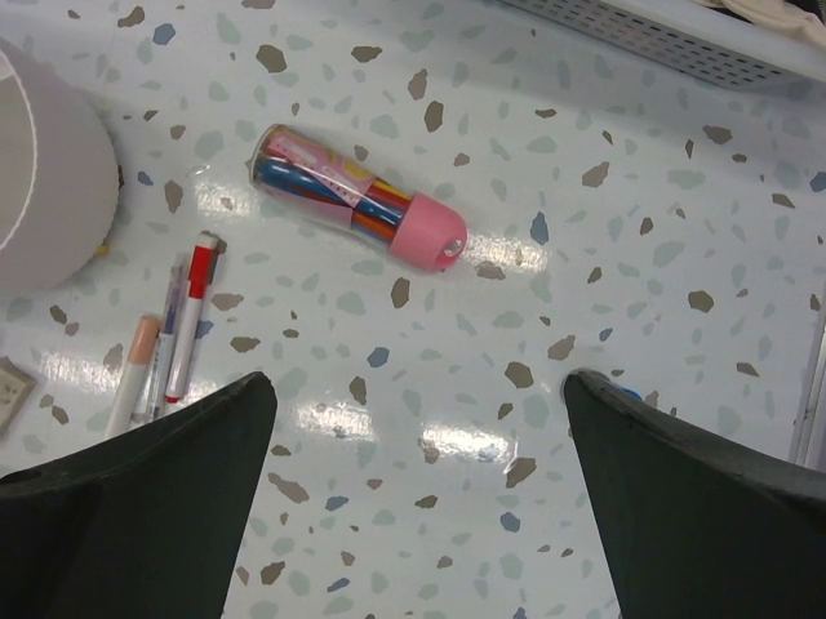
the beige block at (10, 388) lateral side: left
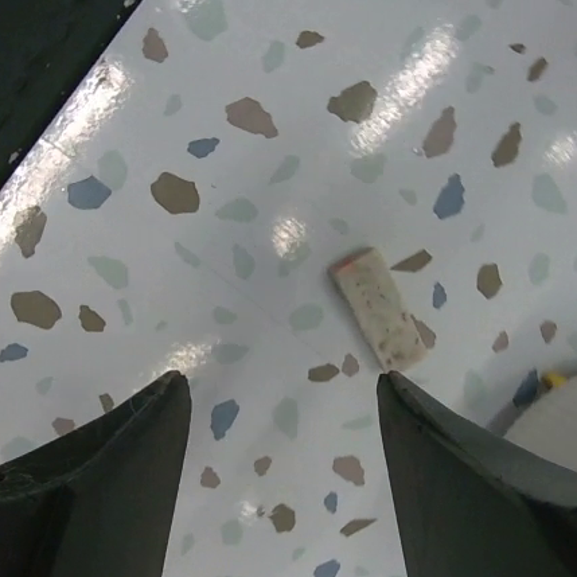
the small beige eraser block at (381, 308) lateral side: right
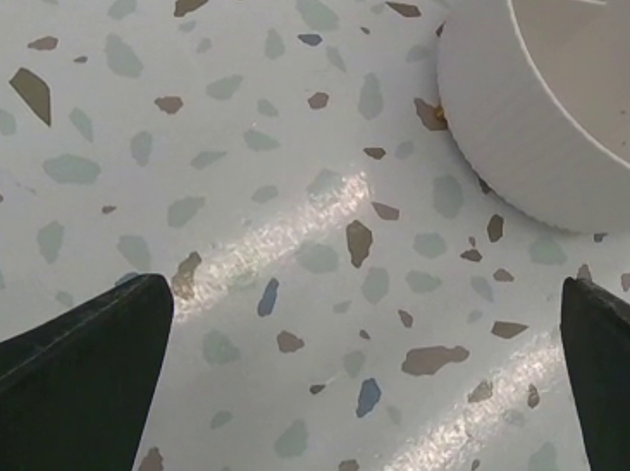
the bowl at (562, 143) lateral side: right
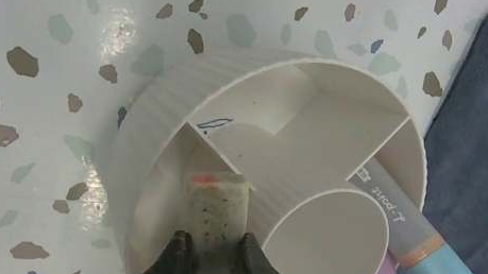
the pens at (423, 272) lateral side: right
